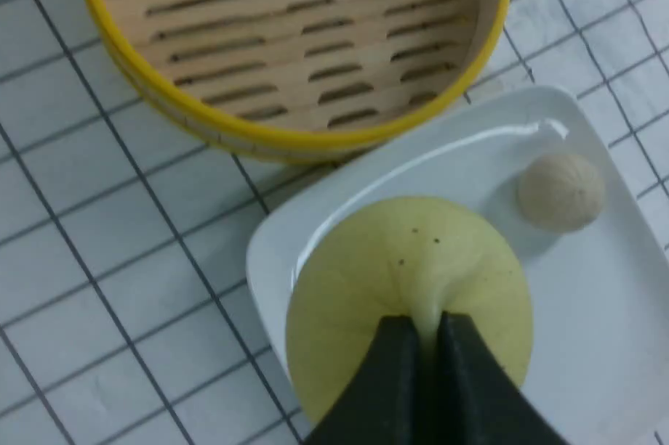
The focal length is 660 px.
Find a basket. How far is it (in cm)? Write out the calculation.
Position in the image: (299, 33)
Edge pixels: (105, 42), (496, 42)
Span in pixels = 496 - 105 = 391 px
Physical span ≈ 19.1 cm
Distance = focal length · physical span / span in pixels = 660 · 19.1 / 391 = 32.2 cm
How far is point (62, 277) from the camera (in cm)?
33.2
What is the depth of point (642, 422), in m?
0.409
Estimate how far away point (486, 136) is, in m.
0.396
